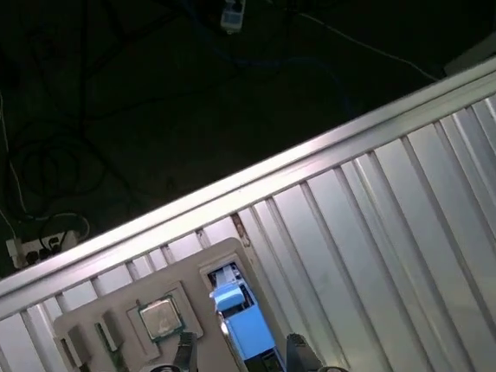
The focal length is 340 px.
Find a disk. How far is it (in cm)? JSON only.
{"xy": [241, 328], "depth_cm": 19.6}
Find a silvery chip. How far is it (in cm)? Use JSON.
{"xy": [160, 319], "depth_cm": 33.2}
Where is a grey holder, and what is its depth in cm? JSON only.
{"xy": [97, 330], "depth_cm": 31.7}
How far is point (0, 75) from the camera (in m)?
1.197
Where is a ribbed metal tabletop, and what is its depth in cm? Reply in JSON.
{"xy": [375, 226], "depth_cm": 36.1}
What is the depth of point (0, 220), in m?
1.189
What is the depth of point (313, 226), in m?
0.359
